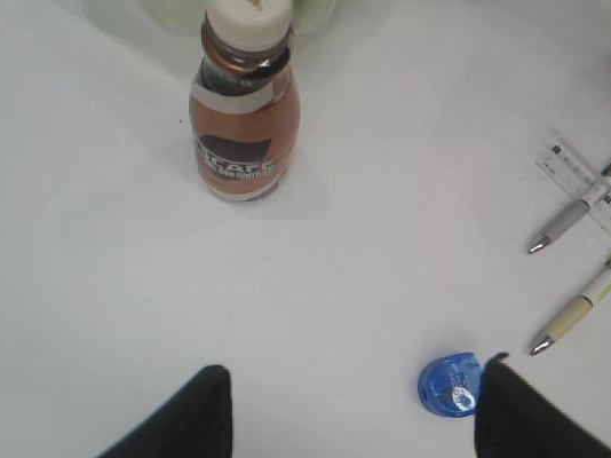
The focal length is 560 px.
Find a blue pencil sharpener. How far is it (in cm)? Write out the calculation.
Position in the image: (450, 383)
Endpoints: (449, 356), (449, 417)
Apparent span = 417 - 356 = 61 px
Real span ≈ 3.6 cm
Depth = focal length × real span / apparent span = 560 × 3.6 / 61 = 33.0 cm
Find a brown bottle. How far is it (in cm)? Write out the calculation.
Position in the image: (244, 100)
Endpoints: (190, 100), (298, 100)
Apparent span = 298 - 190 = 108 px
Real span ≈ 5.1 cm
Depth = focal length × real span / apparent span = 560 × 5.1 / 108 = 26.4 cm
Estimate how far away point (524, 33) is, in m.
0.431
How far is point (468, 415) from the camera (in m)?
0.340
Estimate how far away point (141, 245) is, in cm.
34.0
